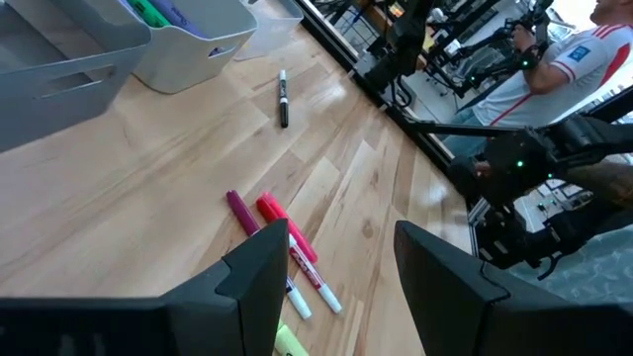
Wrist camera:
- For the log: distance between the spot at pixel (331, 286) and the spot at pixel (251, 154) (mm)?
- 174 mm
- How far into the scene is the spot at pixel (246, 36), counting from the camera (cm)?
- 36.7 cm
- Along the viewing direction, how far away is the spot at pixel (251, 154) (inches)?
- 14.8 in
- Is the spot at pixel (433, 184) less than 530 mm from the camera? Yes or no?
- no
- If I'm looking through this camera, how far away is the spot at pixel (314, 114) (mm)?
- 538 mm
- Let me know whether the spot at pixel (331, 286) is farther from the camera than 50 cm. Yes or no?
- no
